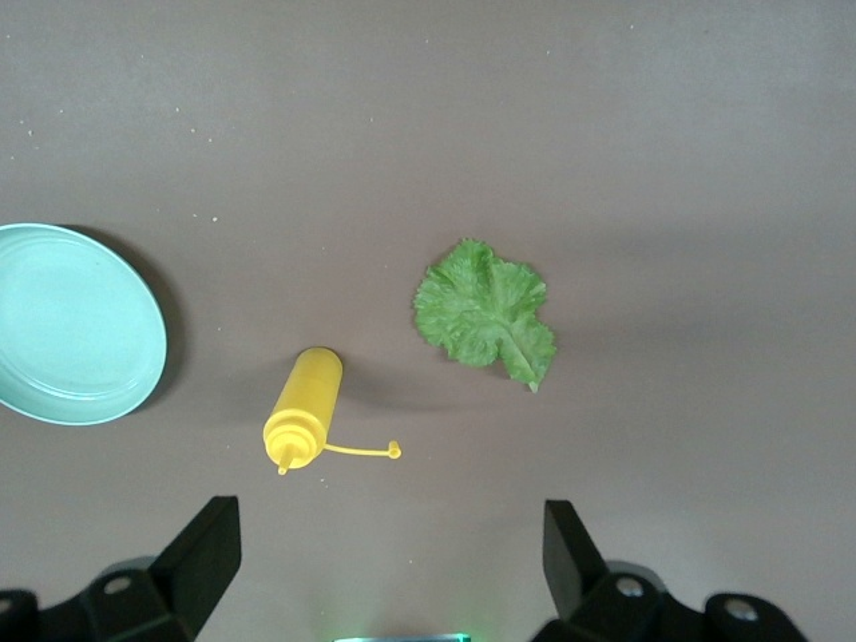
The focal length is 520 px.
which direction should the gripper slide sideways so it gets farther from the yellow squeeze bottle?
1: right
2: left
Answer: 1: right
Keeping the gripper fixed, which way in the image must the leaf be moved to line up with it: left or right?
1: left
2: right
Answer: 1: left
Using the leaf as the anchor, which vertical direction in the image is the yellow squeeze bottle? Choose up or down.
1: down
2: up
Answer: 1: down
